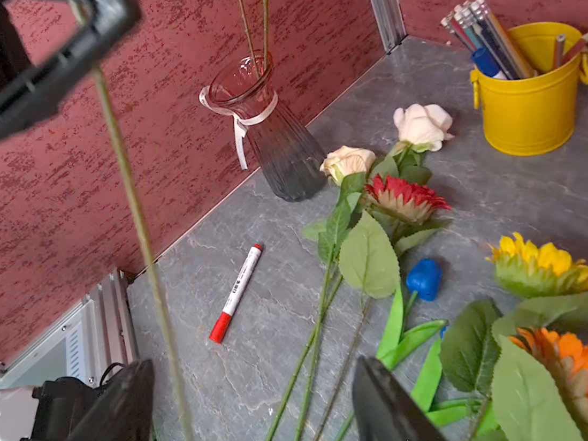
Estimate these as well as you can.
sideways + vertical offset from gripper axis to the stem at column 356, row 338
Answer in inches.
The gripper should go 4.9 inches to the right and 10.1 inches down.
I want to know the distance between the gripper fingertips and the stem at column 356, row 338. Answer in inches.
About 14.5 inches from the stem at column 356, row 338.
